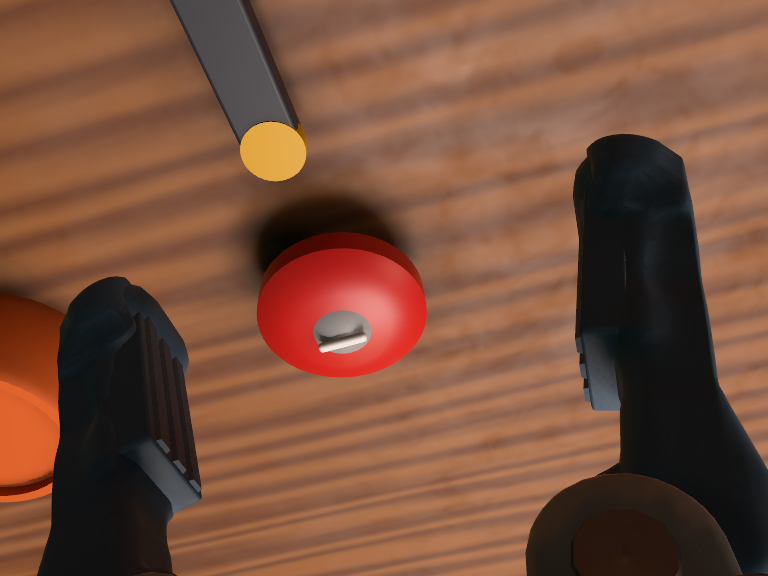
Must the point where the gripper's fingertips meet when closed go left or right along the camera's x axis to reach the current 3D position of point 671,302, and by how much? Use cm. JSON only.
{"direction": "right", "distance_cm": 3.9}

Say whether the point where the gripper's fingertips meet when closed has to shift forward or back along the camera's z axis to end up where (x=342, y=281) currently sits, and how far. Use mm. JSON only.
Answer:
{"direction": "forward", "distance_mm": 197}

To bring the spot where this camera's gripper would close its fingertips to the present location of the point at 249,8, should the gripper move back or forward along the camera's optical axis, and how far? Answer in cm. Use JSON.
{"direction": "forward", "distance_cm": 14.4}

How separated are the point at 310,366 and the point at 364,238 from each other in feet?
0.242

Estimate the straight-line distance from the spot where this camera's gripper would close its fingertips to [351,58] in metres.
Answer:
0.200

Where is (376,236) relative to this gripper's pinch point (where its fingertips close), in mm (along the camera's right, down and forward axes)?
(0, -21, 235)

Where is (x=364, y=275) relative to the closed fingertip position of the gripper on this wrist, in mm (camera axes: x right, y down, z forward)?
(-6, 0, 197)

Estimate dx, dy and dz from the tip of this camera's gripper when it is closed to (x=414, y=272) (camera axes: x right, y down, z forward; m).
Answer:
(0.018, -0.002, 0.214)

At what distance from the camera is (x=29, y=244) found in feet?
1.146

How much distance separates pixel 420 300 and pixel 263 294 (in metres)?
0.075

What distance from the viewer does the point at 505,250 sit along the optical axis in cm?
36.8

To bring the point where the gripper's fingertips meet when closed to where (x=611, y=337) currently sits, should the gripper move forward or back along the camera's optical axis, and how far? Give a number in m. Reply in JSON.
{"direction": "back", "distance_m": 0.039}

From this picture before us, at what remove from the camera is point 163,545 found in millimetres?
92

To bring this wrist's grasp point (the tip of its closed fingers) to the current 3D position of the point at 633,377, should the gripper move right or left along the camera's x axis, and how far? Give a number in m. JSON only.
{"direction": "right", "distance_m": 0.032}

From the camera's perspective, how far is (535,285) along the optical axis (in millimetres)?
384

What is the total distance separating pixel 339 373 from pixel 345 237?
0.247ft

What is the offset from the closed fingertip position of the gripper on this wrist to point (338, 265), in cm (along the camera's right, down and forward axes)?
(-1.7, -0.5, 19.5)

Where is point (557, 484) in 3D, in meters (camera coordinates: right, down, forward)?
(0.125, 0.141, 0.500)

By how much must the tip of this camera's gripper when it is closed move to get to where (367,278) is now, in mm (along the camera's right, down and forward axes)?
(-4, 1, 198)

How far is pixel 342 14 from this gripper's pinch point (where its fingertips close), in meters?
0.198
